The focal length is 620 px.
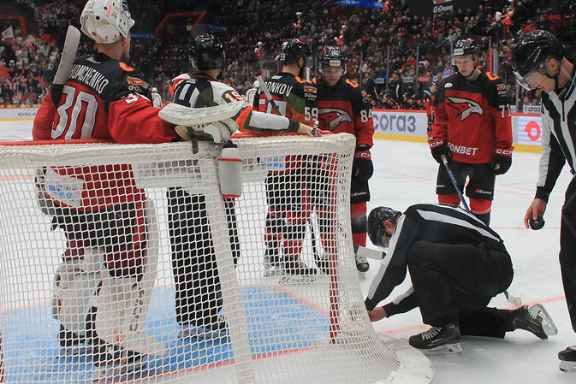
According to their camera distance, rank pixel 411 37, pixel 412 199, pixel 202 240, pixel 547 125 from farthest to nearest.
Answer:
1. pixel 411 37
2. pixel 412 199
3. pixel 547 125
4. pixel 202 240

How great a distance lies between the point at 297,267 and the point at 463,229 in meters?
0.73

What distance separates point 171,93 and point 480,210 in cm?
197

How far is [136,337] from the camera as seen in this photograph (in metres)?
2.23

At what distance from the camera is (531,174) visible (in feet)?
25.9

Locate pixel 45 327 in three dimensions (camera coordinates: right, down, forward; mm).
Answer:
(-808, 453, 2127)

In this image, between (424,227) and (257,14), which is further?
(257,14)

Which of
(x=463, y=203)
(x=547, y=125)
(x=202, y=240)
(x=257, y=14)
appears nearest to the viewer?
(x=202, y=240)

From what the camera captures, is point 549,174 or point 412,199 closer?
point 549,174

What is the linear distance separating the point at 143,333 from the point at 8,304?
0.46 m

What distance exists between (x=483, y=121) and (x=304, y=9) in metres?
22.9

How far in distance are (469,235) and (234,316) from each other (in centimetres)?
108

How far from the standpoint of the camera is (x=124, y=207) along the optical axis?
84.4 inches

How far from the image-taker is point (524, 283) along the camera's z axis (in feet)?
11.4

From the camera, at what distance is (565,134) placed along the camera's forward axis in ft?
7.58

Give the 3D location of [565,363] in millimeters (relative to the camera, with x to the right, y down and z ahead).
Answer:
(1091, 678, 2357)

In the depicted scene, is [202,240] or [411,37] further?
[411,37]

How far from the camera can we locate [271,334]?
2265 mm

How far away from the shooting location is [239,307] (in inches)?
77.4

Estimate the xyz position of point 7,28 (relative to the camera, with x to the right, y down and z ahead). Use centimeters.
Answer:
(-1194, -698, 2714)

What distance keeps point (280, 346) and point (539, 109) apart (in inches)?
353

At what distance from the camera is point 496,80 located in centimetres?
375

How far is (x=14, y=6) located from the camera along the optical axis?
28.2 meters
